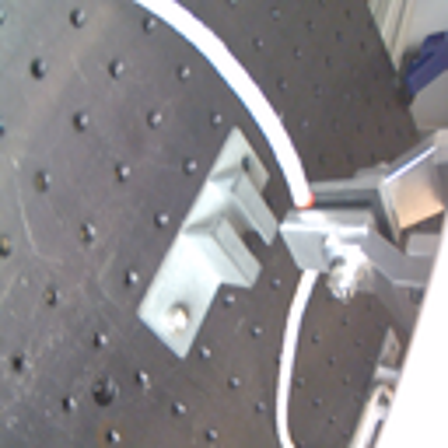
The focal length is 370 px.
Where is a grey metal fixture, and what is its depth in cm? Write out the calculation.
Pixel: (208, 246)
Edges: (179, 227), (257, 267)
Size in the image = sqrt((257 - 179)^2 + (267 - 227)^2) = 88 px
Actual size ≈ 3.7 cm
Distance = focal length * actual size / size in the image = 370 * 3.7 / 88 = 15.6 cm
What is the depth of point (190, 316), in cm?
17.1
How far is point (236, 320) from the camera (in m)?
0.19
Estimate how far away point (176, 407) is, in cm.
17.2
